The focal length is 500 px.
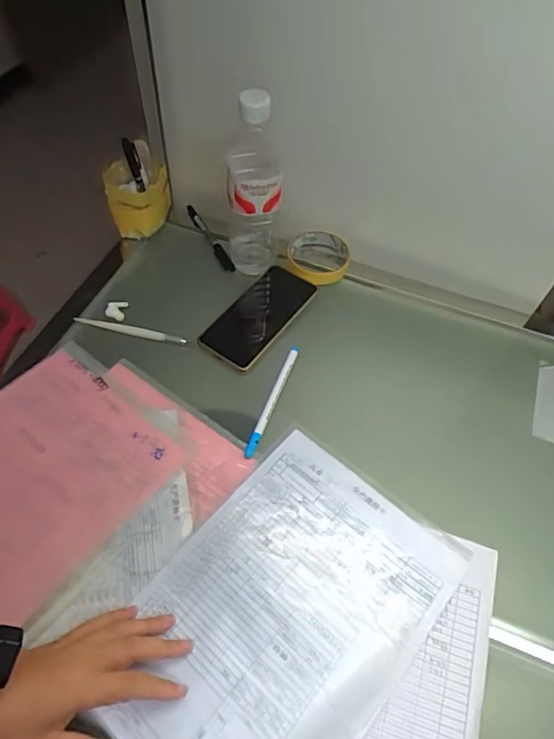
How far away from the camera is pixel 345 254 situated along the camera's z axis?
69.5 centimetres

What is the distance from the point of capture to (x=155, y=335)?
1.971 ft

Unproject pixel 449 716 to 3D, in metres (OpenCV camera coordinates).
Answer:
(0.140, 0.281, 0.408)

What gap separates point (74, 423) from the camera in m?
0.533

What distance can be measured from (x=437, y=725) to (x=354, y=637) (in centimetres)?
8.8

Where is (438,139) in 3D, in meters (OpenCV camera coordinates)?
(0.149, -0.212, 0.465)

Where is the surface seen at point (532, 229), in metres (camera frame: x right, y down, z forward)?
(0.293, -0.160, 0.577)

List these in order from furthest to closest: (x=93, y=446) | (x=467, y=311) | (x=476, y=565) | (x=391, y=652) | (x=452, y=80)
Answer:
(x=467, y=311) > (x=93, y=446) > (x=476, y=565) > (x=391, y=652) > (x=452, y=80)

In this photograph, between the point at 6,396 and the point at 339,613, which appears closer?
the point at 339,613

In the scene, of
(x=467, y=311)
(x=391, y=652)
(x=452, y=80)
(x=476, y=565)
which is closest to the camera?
(x=452, y=80)

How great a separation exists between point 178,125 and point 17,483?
0.467 meters

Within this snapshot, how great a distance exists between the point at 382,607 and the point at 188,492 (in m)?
0.209

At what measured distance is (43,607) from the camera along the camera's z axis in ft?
1.421

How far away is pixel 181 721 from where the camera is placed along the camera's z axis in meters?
0.393

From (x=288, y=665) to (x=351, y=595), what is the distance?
79 millimetres

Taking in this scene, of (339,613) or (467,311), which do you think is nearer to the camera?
(339,613)

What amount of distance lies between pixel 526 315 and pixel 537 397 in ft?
0.359

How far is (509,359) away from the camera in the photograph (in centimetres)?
66.1

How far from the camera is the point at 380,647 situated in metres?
0.424

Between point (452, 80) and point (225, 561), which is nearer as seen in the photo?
point (452, 80)

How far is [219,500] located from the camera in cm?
49.7

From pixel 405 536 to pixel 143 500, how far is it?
0.256 meters

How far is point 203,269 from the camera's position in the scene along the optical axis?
2.183ft
